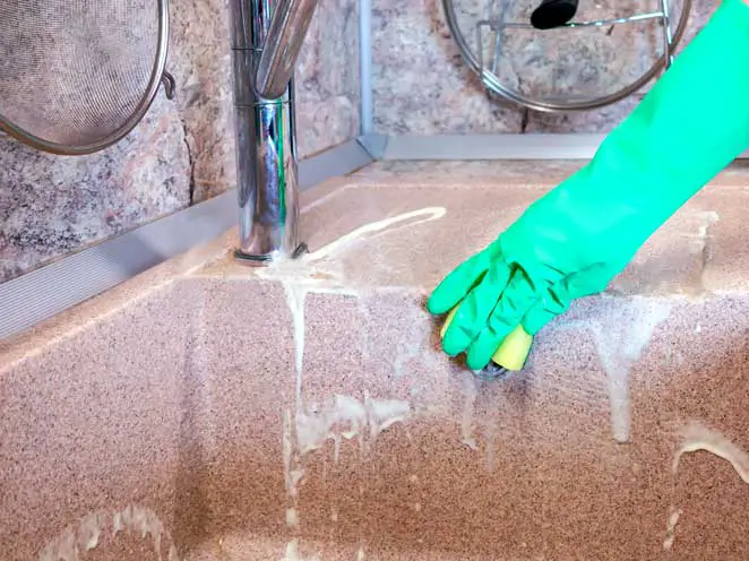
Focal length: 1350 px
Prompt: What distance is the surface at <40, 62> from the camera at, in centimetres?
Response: Looks like 103.2 centimetres.

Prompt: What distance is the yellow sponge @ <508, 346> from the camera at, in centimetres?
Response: Looks like 110.8 centimetres.

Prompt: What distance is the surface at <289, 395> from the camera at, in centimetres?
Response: Looks like 117.3 centimetres.

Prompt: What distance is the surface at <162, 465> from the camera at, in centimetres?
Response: Looks like 113.9 centimetres.

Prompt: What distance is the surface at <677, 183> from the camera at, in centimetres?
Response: Looks like 107.2 centimetres.

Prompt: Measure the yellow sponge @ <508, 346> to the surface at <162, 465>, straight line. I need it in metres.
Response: About 0.311 metres apart.

